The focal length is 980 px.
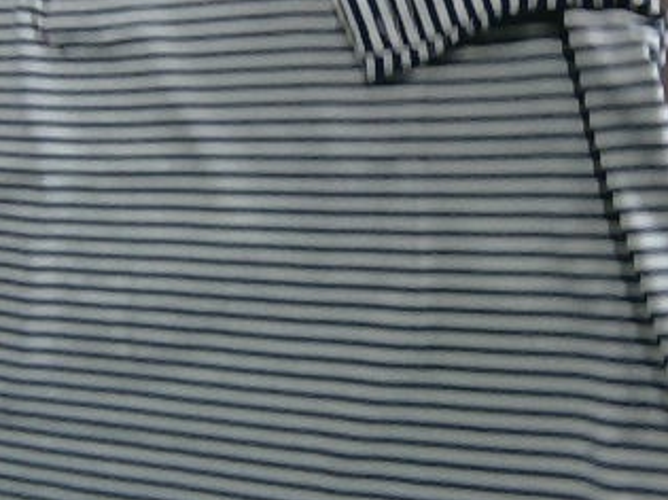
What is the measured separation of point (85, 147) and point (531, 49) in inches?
6.84

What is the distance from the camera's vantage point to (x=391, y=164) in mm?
337

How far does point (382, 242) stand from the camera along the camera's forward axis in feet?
1.11

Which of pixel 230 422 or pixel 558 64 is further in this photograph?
pixel 230 422

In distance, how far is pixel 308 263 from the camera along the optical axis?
0.35 m

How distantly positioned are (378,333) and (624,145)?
10.3cm

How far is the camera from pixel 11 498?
1.309 ft

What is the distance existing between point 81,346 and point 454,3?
7.57 inches

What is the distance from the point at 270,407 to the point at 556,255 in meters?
0.12

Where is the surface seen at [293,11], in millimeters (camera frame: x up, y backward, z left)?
(86, -349, 15)

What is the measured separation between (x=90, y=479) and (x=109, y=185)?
11.3cm

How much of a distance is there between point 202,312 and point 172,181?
0.05 meters

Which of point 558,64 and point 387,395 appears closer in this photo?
point 558,64

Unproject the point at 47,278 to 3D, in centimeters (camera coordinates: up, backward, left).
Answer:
(-1.1, -38.7, 11.2)

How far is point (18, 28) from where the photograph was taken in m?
0.38

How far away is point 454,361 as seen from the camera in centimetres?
33.0

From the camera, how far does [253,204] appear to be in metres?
0.36

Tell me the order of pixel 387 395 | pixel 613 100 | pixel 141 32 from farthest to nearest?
pixel 141 32 > pixel 387 395 > pixel 613 100

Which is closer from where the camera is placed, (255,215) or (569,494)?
(569,494)

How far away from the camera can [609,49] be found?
30.4cm

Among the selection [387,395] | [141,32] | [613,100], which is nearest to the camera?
[613,100]

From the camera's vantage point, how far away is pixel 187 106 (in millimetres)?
362

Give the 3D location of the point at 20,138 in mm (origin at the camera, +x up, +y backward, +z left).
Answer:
(44, -384, 124)
